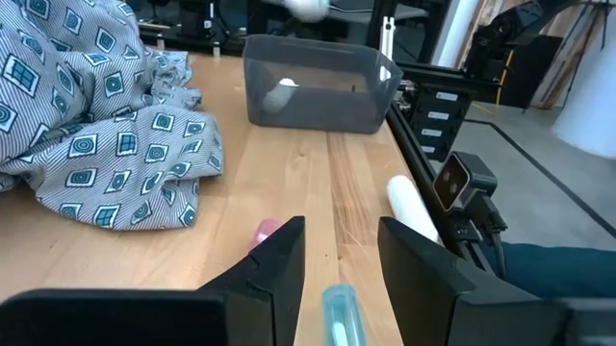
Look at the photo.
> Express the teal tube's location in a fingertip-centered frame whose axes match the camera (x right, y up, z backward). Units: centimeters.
(0.5, -5.9, -6.8)
